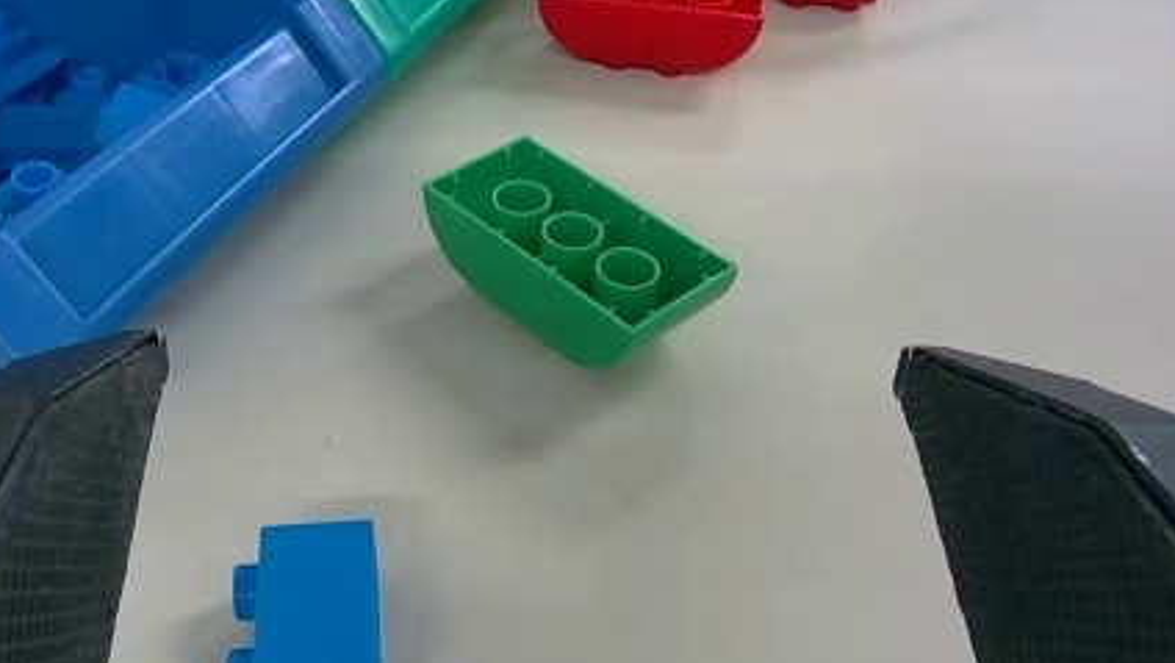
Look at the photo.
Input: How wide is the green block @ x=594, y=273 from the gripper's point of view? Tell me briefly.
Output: Approximately 1.3 in.
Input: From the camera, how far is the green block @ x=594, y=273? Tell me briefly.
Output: It's about 8.7 in away.
